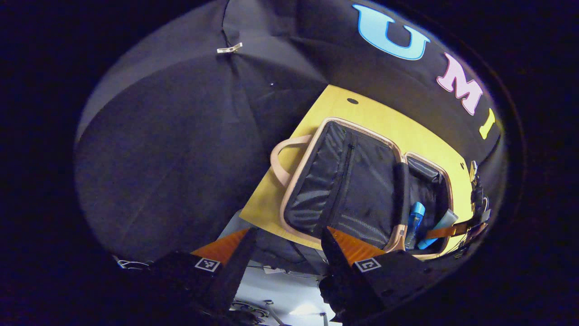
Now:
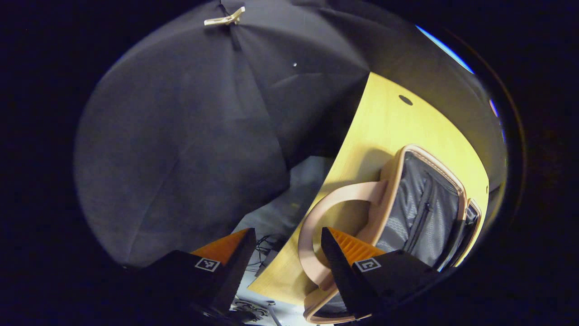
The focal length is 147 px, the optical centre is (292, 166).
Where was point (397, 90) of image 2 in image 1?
[347, 95]
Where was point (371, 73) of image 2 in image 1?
[328, 85]
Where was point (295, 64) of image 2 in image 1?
[272, 84]
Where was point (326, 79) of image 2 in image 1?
[294, 93]
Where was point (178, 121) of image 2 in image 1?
[196, 119]
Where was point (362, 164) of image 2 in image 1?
[308, 134]
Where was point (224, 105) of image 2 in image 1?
[226, 111]
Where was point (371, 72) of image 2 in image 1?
[329, 84]
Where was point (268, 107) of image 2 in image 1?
[254, 115]
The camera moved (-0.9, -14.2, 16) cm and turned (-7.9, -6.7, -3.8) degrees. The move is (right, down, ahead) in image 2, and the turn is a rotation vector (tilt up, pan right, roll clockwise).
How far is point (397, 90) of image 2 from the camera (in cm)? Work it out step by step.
In image 1: (347, 95)
Lens distortion: too large to triangulate
Depth by eye ~ 34.2 cm
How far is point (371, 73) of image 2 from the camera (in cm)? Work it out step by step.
In image 1: (328, 85)
Lens distortion: too large to triangulate
Depth by eye ~ 38.7 cm
